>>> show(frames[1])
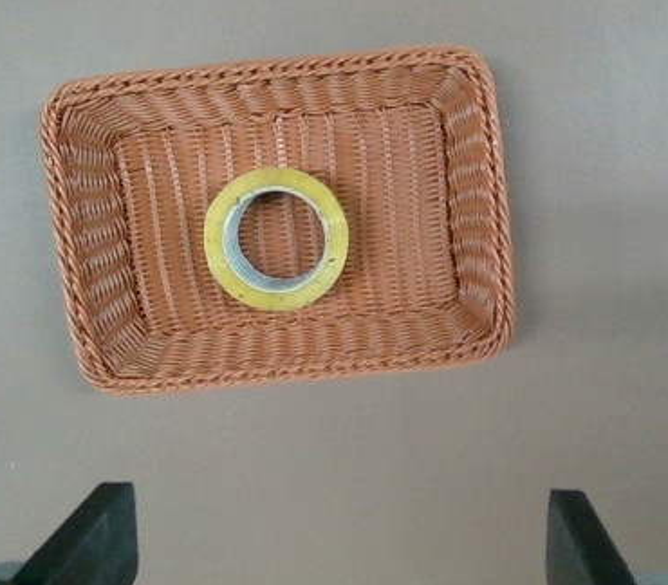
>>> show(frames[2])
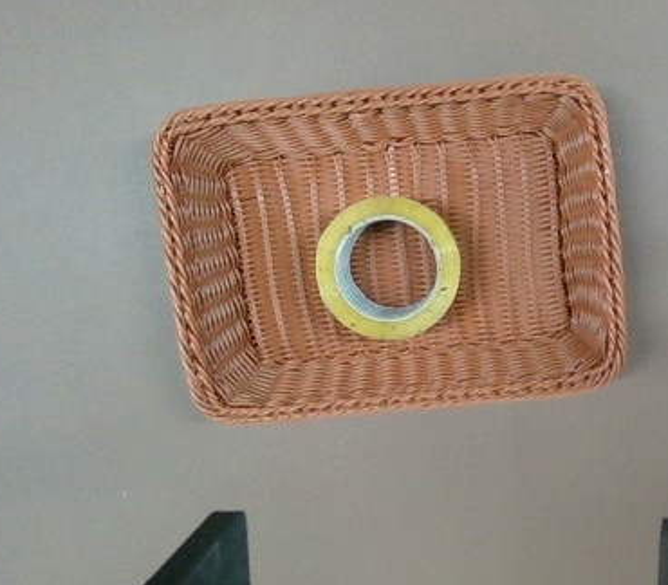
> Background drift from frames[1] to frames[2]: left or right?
right
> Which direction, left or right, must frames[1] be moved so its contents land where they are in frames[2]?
right
